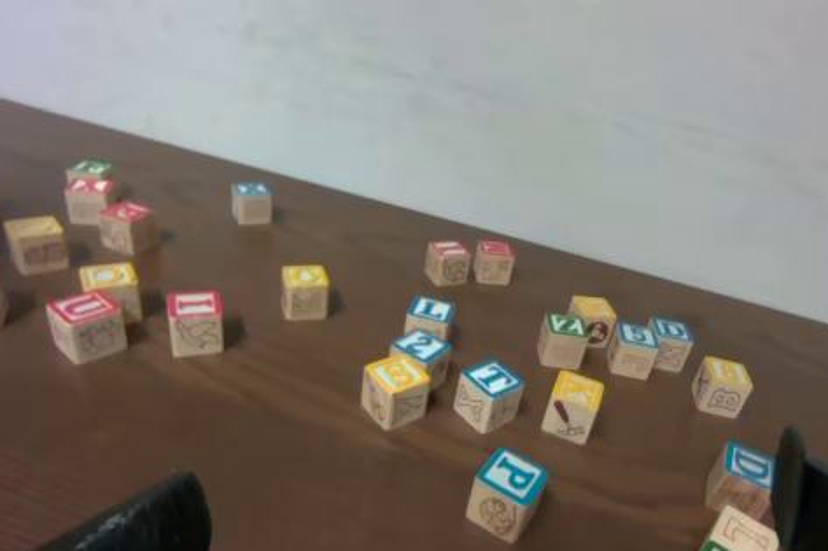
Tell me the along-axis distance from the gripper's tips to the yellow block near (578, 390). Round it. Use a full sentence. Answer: The yellow block near (578, 390) lies ahead of the gripper tips, along the gripper axis, by 24 cm.
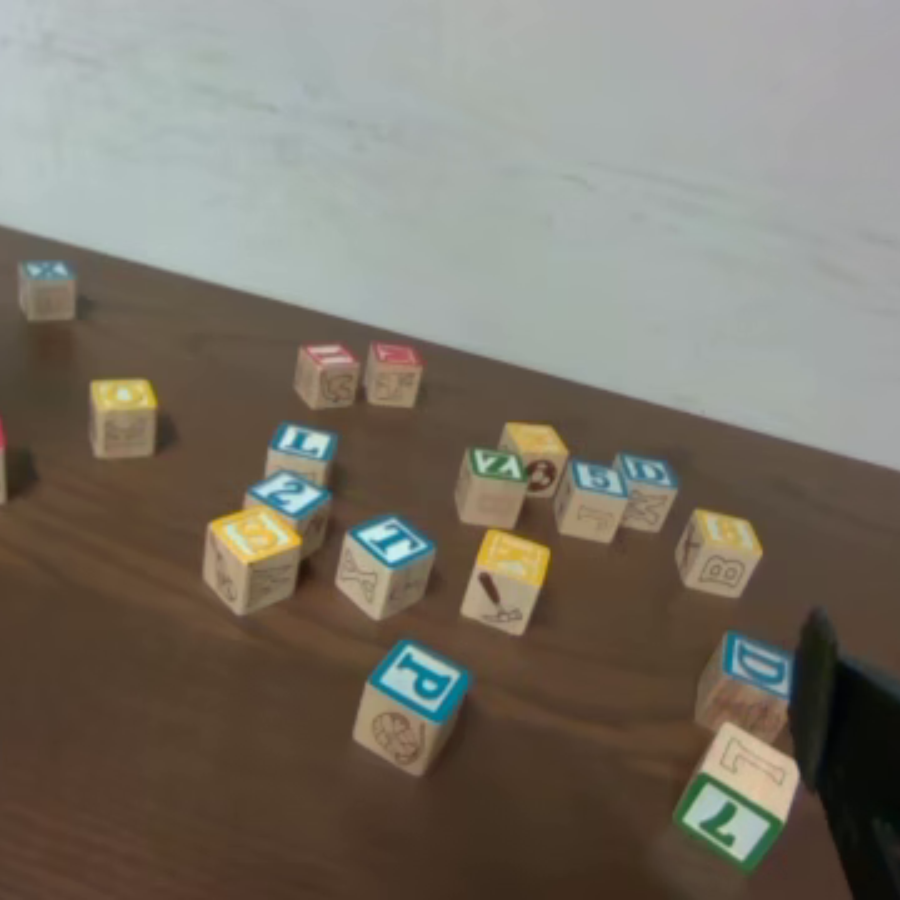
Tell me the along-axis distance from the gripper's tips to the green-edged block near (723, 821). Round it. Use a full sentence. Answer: The green-edged block near (723, 821) lies ahead of the gripper tips, along the gripper axis, by 13 cm.
